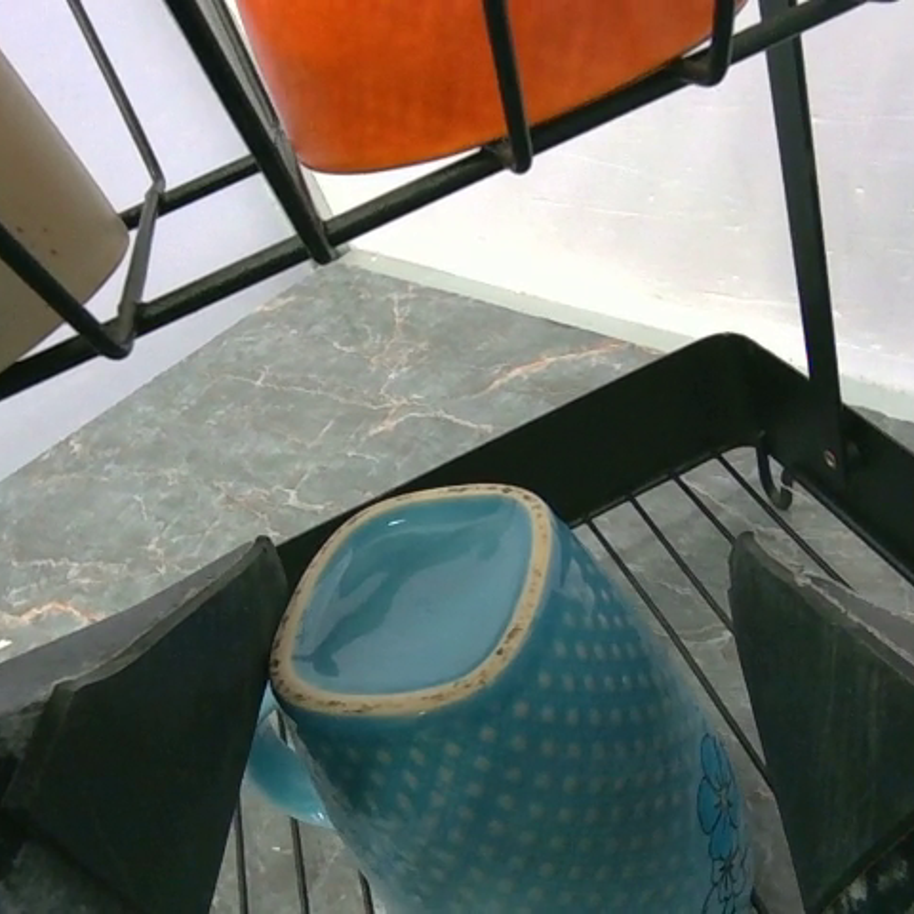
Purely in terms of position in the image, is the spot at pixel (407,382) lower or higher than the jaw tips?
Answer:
higher
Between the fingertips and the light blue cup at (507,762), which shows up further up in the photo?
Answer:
the fingertips
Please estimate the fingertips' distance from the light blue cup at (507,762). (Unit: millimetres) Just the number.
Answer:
47
